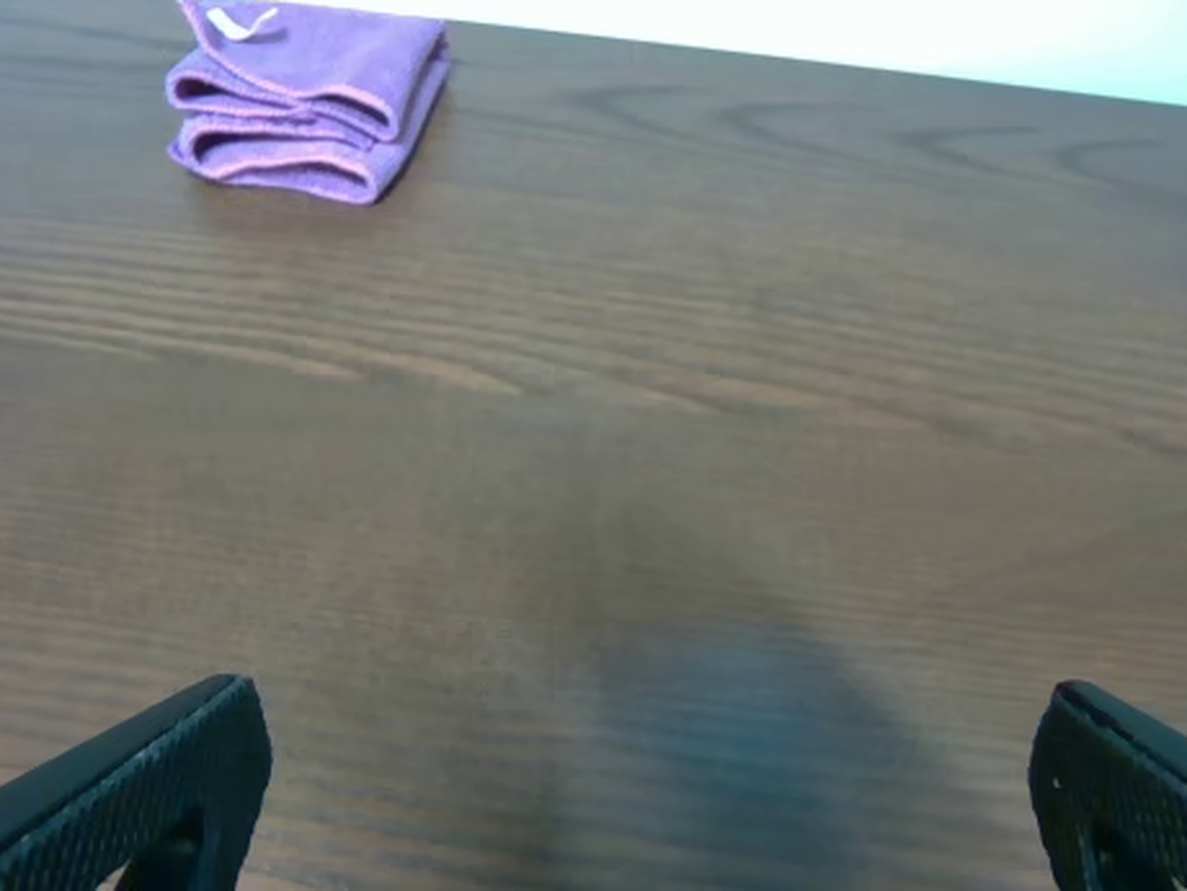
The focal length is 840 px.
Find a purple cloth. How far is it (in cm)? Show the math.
Pixel: (308, 99)
Endpoints: (166, 84), (427, 115)
Apparent span = √((427 − 166)² + (115 − 84)²) = 263 px
True span ≈ 11.8 cm
Depth = focal length × true span / apparent span = 840 × 11.8 / 263 = 37.7 cm
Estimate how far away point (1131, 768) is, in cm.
7.7
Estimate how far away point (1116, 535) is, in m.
0.30
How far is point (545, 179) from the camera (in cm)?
42.9
